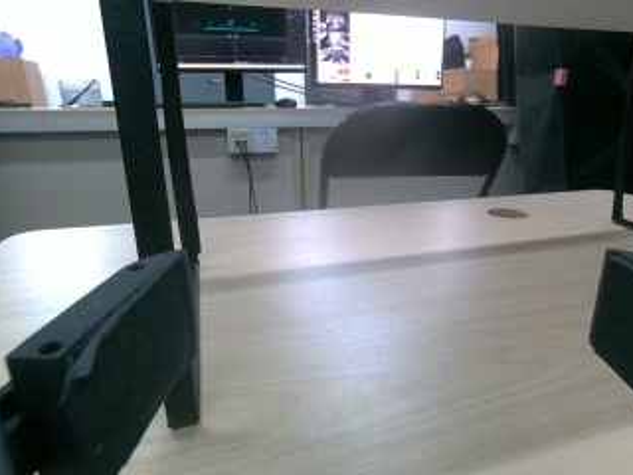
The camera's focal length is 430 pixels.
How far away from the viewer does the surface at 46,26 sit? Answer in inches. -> 152.0 inches.
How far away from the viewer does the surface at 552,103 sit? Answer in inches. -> 53.1 inches.
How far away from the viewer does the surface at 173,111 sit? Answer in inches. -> 13.0 inches.
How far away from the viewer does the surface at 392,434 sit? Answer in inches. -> 7.1 inches.
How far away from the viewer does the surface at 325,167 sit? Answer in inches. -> 38.6 inches.
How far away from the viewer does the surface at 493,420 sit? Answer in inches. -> 7.3 inches.
